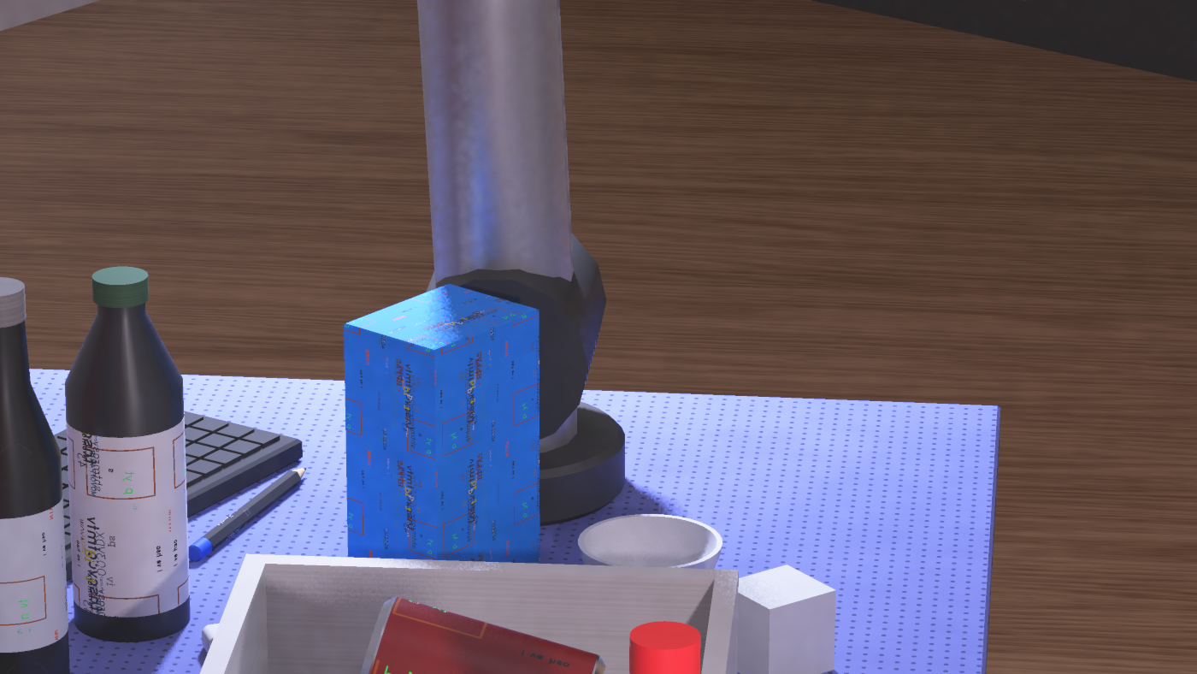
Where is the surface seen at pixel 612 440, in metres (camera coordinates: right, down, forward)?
(0.008, 0.061, 2.695)

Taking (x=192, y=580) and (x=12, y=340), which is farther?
(x=192, y=580)

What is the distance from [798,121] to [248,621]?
11.776ft

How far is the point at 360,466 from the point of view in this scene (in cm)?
256.0

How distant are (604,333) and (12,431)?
9.231 feet

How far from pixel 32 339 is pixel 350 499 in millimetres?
2615

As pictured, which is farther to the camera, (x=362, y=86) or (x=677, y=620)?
(x=362, y=86)

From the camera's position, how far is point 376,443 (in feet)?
8.355

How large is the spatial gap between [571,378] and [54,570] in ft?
1.215

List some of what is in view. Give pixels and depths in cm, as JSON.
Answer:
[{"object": "pencil", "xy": [244, 515], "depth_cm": 265.8}, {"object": "bowl", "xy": [651, 542], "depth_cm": 260.1}]

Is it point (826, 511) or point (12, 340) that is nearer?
point (12, 340)

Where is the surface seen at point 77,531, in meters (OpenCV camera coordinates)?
(-0.283, 0.105, 2.499)

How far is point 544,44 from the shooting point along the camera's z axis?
8.539 feet

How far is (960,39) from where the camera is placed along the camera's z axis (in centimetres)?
625.3

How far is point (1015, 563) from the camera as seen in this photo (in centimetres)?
454.1

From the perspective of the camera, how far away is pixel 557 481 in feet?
8.705

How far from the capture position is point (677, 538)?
2.598 metres

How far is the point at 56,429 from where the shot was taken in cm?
280.7
